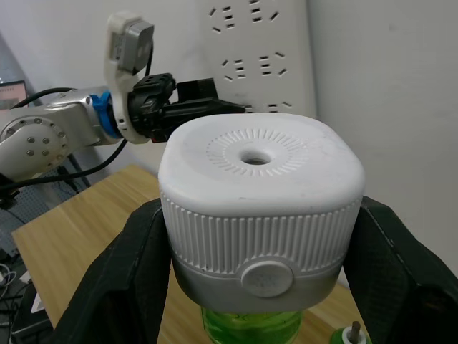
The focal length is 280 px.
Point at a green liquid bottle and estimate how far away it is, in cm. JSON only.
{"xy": [250, 326], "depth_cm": 8.8}
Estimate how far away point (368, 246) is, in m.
0.074
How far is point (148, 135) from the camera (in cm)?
26.3
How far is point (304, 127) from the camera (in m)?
0.095
